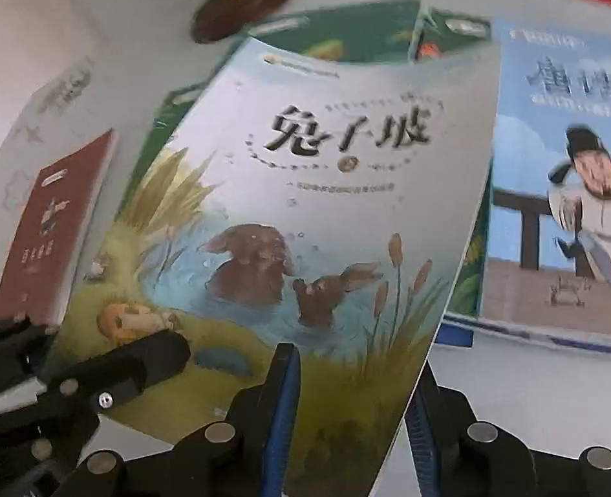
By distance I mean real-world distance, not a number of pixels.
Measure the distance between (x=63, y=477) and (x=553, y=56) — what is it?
31.0 centimetres

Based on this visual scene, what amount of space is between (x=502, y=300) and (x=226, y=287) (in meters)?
0.11

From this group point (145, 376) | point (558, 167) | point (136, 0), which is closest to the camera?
point (145, 376)

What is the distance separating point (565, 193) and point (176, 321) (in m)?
0.18

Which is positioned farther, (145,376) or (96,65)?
(96,65)

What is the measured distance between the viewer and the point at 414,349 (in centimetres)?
11.1

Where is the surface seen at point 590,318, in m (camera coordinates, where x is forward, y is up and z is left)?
(0.132, -0.029, -0.117)

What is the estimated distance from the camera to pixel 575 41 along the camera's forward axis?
0.643 ft

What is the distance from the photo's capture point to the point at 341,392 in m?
0.12

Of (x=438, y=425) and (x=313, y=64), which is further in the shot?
(x=313, y=64)

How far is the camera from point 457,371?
164 millimetres

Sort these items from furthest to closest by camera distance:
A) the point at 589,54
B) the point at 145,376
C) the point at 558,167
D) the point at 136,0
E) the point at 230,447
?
1. the point at 136,0
2. the point at 589,54
3. the point at 558,167
4. the point at 145,376
5. the point at 230,447

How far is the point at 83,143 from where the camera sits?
41.6 centimetres

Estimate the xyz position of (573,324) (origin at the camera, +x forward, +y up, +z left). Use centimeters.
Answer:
(13.4, -3.1, -10.9)

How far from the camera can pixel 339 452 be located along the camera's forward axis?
0.349 feet

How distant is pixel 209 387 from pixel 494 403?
11.9cm

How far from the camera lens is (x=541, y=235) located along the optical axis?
0.15 metres

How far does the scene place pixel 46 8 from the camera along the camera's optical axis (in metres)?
0.57

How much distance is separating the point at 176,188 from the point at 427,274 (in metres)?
0.12

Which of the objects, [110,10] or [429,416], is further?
[110,10]

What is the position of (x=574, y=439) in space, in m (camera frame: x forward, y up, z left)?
(0.128, -0.083, -0.114)

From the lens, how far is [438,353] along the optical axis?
17.1 cm

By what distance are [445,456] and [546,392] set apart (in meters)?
0.11
